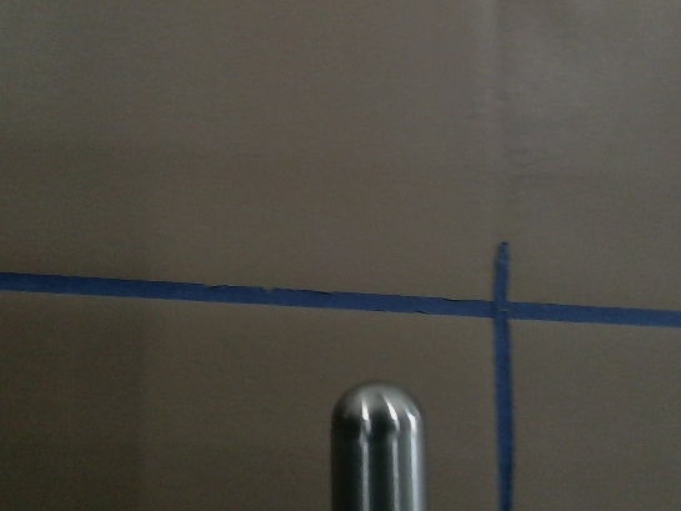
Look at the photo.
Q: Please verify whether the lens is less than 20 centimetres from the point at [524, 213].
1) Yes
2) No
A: 2
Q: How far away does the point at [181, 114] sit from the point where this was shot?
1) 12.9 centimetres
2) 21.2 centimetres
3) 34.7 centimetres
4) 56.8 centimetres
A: 3
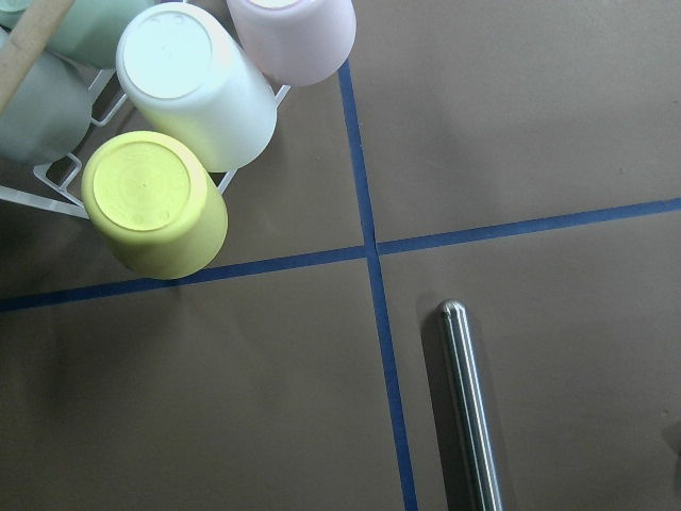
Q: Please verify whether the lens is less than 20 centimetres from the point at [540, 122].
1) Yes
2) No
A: 2
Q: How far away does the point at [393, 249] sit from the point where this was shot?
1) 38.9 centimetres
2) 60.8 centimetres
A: 1
